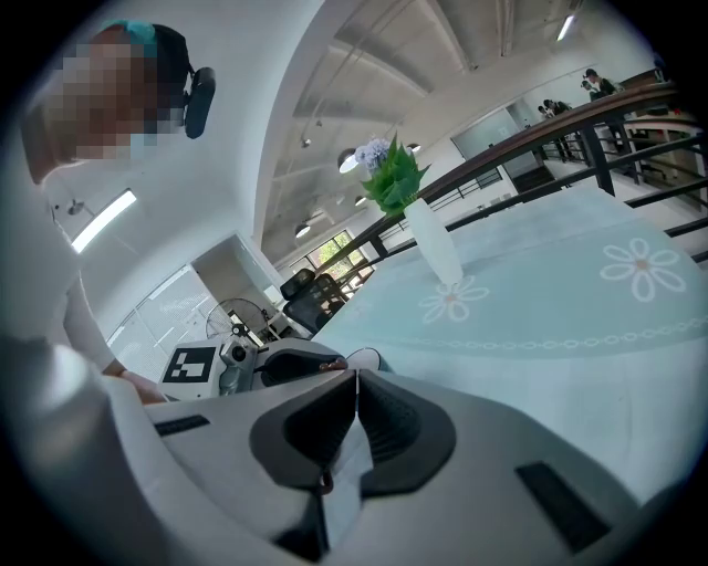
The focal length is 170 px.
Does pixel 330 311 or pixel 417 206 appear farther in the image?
pixel 330 311

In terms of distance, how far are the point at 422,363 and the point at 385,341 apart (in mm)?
123

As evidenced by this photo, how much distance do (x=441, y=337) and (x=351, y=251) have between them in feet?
3.93

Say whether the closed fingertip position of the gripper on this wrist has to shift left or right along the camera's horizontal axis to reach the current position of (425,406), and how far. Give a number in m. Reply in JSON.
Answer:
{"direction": "right", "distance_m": 0.036}

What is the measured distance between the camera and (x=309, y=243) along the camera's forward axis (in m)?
5.19

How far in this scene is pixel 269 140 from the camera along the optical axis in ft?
3.60

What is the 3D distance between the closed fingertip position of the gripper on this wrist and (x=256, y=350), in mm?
145

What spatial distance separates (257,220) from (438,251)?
269.3 centimetres

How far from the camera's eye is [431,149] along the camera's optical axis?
4301 millimetres

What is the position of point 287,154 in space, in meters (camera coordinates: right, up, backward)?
(-1.400, 2.650, -2.722)

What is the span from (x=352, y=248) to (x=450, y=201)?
16.645 feet

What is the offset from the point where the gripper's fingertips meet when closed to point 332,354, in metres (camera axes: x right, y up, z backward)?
(-0.019, -0.022, -0.065)

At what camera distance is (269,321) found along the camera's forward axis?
3.72m

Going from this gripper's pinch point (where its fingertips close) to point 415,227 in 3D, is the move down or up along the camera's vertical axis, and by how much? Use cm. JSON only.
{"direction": "up", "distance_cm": 18.0}

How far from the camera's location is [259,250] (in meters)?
2.58

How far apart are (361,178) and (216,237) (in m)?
4.91

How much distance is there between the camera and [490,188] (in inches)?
144.05

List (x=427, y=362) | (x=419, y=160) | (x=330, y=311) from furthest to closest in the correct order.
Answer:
(x=419, y=160), (x=330, y=311), (x=427, y=362)

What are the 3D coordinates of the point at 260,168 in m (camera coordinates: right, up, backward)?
(-0.967, 1.178, -1.347)

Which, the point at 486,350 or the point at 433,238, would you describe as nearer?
the point at 486,350

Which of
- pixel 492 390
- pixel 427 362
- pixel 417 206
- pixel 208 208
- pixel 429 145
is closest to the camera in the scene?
pixel 492 390

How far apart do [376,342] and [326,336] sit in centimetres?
28.1

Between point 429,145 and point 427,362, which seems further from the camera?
point 429,145

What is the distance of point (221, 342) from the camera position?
0.16 meters

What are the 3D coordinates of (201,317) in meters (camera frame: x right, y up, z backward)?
(-2.298, -0.483, -1.941)

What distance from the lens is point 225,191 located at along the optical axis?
7.551 feet

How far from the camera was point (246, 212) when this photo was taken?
2.25m
